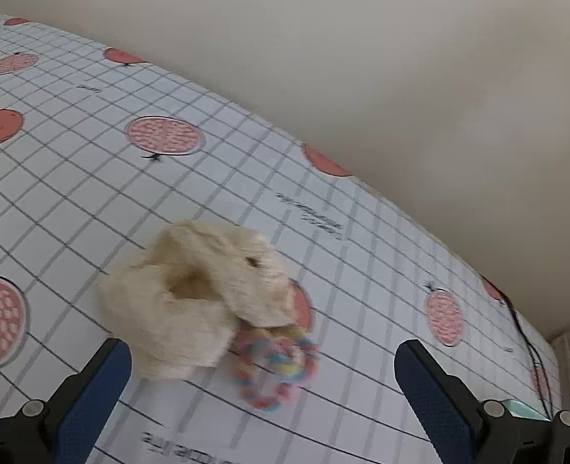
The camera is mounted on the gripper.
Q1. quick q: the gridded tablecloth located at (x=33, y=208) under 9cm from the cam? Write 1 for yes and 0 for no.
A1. 0

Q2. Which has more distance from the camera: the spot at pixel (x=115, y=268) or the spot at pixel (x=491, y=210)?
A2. the spot at pixel (x=491, y=210)

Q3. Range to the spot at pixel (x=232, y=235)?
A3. 18.7cm

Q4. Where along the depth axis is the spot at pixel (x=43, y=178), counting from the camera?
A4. 17.7cm

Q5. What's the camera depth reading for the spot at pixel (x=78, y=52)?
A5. 29.2cm

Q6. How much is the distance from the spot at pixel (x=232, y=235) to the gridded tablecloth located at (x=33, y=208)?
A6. 14.2cm

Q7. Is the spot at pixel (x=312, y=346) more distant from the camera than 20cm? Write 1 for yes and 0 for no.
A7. 0

